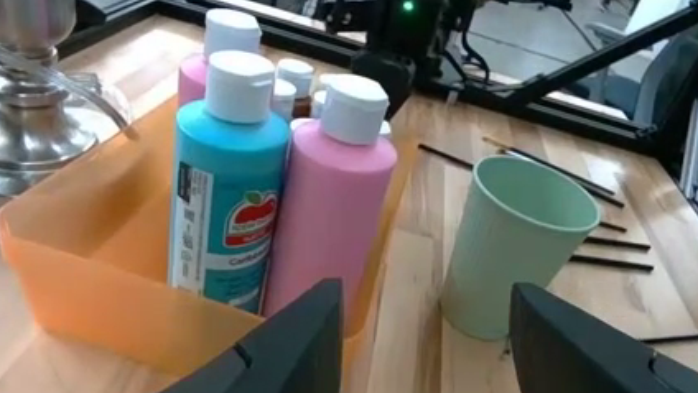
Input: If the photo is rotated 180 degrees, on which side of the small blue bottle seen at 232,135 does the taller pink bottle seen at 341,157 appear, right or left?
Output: left
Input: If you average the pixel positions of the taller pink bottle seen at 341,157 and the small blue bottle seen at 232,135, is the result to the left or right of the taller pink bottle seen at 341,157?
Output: left
